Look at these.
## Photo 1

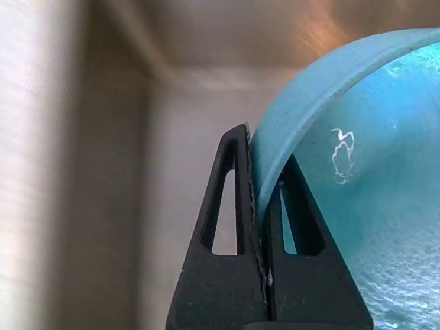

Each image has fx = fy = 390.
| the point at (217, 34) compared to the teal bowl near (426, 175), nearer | The teal bowl near (426, 175) |
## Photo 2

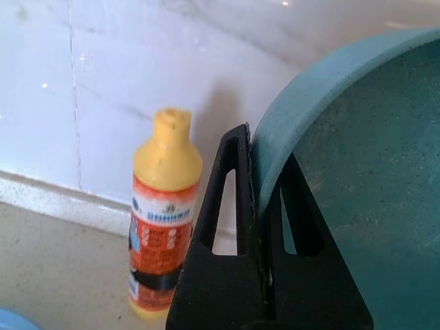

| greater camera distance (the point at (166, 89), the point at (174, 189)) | The point at (166, 89) |
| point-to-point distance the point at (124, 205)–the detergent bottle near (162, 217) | 18 cm |
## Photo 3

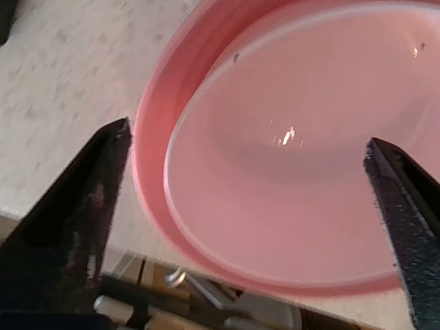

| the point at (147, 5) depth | 14 cm |
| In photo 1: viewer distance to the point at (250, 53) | 38 cm |
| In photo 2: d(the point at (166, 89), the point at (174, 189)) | 14 cm |
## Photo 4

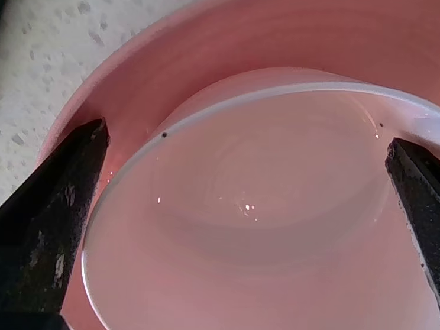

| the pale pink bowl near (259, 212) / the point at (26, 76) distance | 9 cm |
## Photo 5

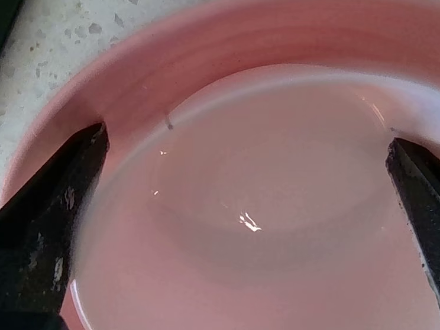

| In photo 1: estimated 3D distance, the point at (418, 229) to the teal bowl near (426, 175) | 2 cm |
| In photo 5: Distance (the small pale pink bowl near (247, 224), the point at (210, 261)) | 2 cm |
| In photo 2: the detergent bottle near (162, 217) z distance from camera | 32 cm |
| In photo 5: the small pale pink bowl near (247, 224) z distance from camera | 14 cm |
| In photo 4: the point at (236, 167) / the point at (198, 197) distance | 2 cm |
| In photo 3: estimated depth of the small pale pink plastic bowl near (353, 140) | 17 cm |
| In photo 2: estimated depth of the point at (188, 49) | 37 cm |
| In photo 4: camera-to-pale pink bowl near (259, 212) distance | 15 cm |
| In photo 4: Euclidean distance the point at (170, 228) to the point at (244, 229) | 3 cm |
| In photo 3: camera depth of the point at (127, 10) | 14 cm |
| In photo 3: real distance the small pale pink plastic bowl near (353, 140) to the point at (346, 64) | 4 cm |
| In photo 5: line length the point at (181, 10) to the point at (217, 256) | 9 cm |
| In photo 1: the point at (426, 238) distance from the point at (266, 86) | 30 cm |
